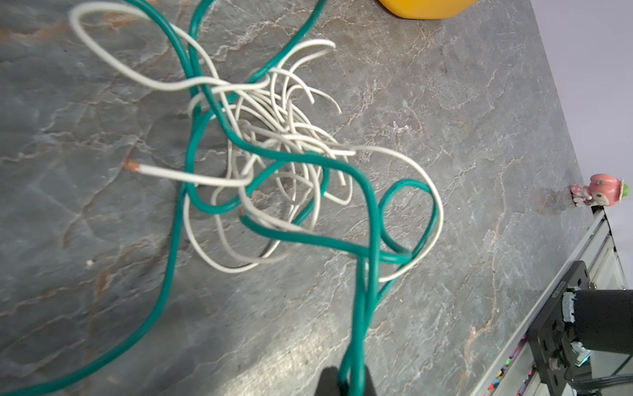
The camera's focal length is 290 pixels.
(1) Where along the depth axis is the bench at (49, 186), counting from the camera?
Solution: 11.2 centimeters.
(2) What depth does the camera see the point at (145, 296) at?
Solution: 11.9 centimeters.
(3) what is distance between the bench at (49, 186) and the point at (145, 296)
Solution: 4.9 centimeters.
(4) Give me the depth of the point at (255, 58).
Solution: 17.0 centimeters.
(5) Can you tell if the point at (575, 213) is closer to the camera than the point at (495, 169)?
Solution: Nope.
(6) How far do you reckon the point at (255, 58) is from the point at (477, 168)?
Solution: 22.3 centimeters.
